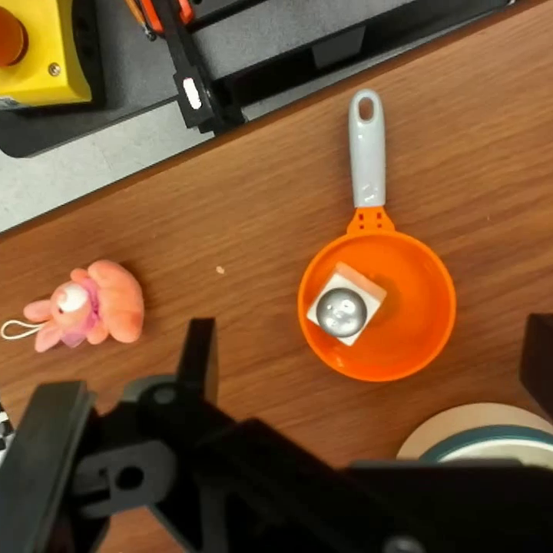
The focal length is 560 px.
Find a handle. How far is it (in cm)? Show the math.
Position in the image: (368, 154)
Endpoints: (365, 89), (369, 206)
Size in pixels = sqrt((369 - 365)^2 + (206 - 89)^2) = 117 px
Real size: about 6.3 cm
Depth = focal length * real size / size in pixels = 560 * 6.3 / 117 = 30.2 cm
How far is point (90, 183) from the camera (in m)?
1.129
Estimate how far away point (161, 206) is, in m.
0.360
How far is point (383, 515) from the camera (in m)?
0.074
